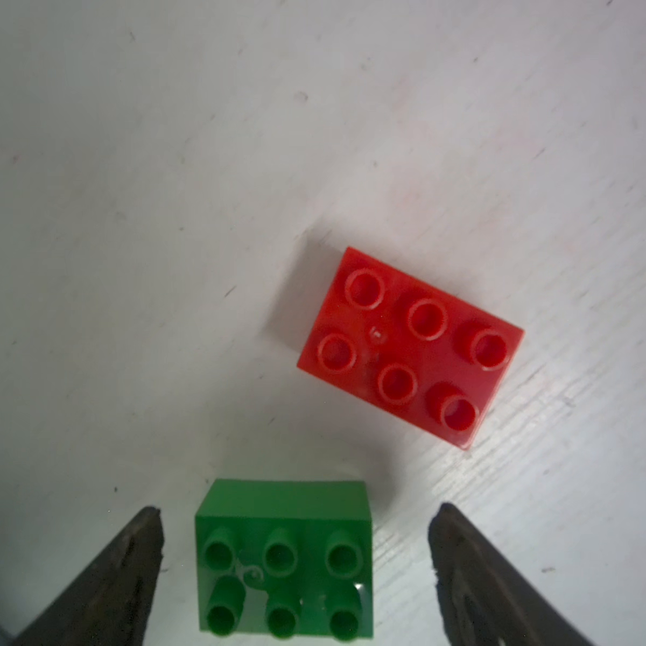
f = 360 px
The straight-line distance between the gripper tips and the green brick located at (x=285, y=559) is 9 mm.
